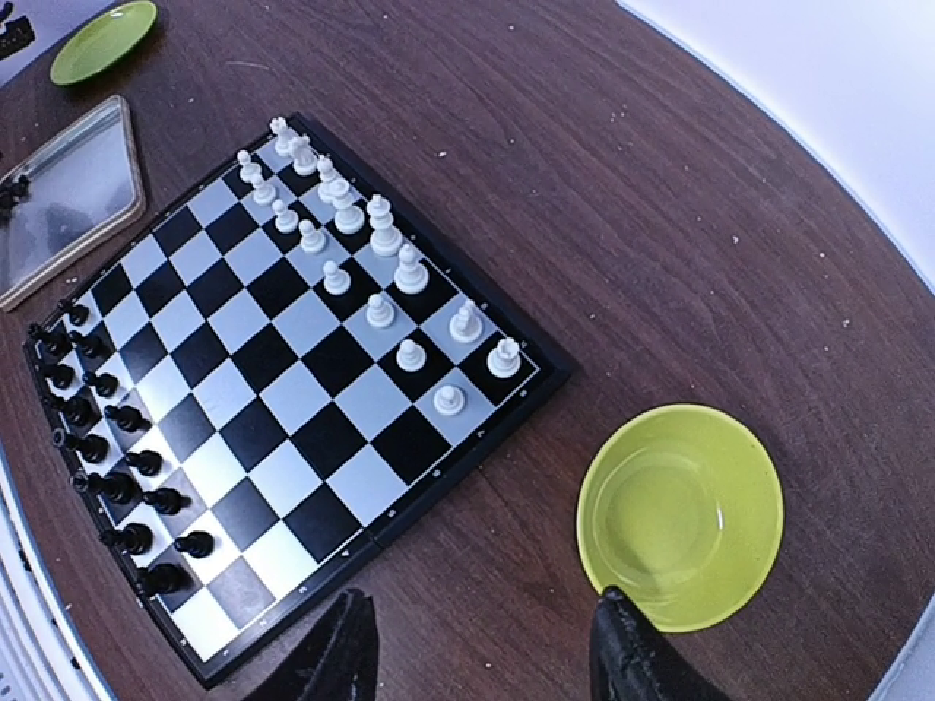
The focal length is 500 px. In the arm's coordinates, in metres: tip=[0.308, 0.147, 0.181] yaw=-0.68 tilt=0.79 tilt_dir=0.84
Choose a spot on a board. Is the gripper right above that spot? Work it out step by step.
Board: at (307, 451)
Spot straight below the gripper: (466, 564)
Gap right in the image ≈ -0.086 m
Gap up in the image ≈ 0.058 m
Image right, in the arm's axes = (cos(yaw), sin(yaw)) = (cos(-0.68), sin(-0.68)) = (0.778, -0.629)
Image up, in the arm's axes = (-sin(yaw), cos(yaw)) = (0.629, 0.778)
Move = gap right × image right + gap up × image up = -0.086 × (0.778, -0.629) + 0.058 × (0.629, 0.778) = (-0.030, 0.099) m
Goal = tip + move = (0.308, 0.147) + (-0.030, 0.099) = (0.278, 0.246) m
Length of the move = √((-0.030)² + 0.099²) = 0.103 m
Lined up (within 0.02 m)? 0.103 ≥ 0.02, so no
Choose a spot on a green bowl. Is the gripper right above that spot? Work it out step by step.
Green bowl: at (680, 503)
Spot straight below the gripper: (466, 564)
Gap right in the image ≈ 0.120 m
Gap up in the image ≈ 0.028 m
Image right, in the arm's axes = (cos(yaw), sin(yaw)) = (cos(-0.68), sin(-0.68)) = (0.778, -0.629)
Image up, in the arm's axes = (-sin(yaw), cos(yaw)) = (0.629, 0.778)
Move = gap right × image right + gap up × image up = 0.120 × (0.778, -0.629) + 0.028 × (0.629, 0.778) = (0.111, -0.054) m
Goal = tip + move = (0.308, 0.147) + (0.111, -0.054) = (0.419, 0.093) m
Length of the move = √(0.111² + (-0.054)²) = 0.123 m
Lined up (within 0.02 m)? 0.123 ≥ 0.02, so no
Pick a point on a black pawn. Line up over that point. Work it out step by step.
Black pawn: at (196, 544)
Spot straight below the gripper: (466, 564)
Gap right in the image ≈ -0.149 m
Gap up in the image ≈ 0.002 m
Image right, in the arm's axes = (cos(yaw), sin(yaw)) = (cos(-0.68), sin(-0.68)) = (0.778, -0.629)
Image up, in the arm's axes = (-sin(yaw), cos(yaw)) = (0.629, 0.778)
Move = gap right × image right + gap up × image up = -0.149 × (0.778, -0.629) + 0.002 × (0.629, 0.778) = (-0.115, 0.095) m
Goal = tip + move = (0.308, 0.147) + (-0.115, 0.095) = (0.193, 0.242) m
Length of the move = √((-0.115)² + 0.095²) = 0.149 m
Lined up to begin with (within 0.02 m)? 0.149 ≥ 0.02, so no
